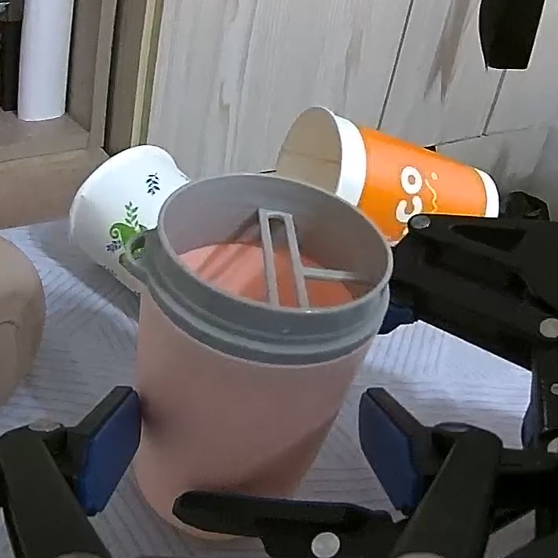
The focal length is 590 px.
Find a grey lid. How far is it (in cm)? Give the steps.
Pixel: (209, 211)
Endpoints: (158, 225), (384, 315)
Size in the image = sqrt((384 - 158)**2 + (315 - 225)**2) = 243 px
Actual size ~ 5.8 cm
Depth = focal length * actual size / size in the image = 590 * 5.8 / 243 = 14.1 cm
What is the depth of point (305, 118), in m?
0.35
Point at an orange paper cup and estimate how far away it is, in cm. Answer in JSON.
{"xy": [393, 180], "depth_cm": 32.4}
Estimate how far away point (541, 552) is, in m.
0.06
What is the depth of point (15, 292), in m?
0.19
